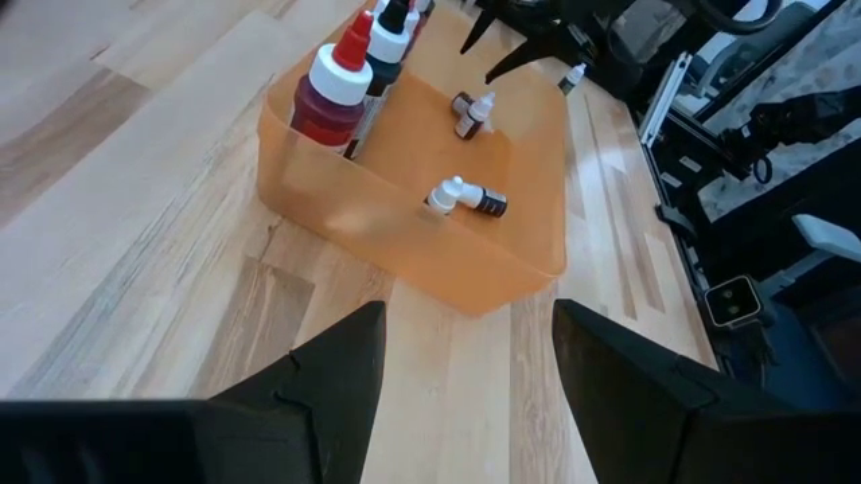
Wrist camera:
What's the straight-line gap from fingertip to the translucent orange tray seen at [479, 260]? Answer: ~13.2cm
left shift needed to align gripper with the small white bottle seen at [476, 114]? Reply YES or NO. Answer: NO
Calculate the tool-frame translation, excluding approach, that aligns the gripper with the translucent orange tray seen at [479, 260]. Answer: right by 1.5cm and down by 3.4cm
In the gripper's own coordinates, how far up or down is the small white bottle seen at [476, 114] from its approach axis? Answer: up by 3.3cm
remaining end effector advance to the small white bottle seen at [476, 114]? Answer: ~30.2cm
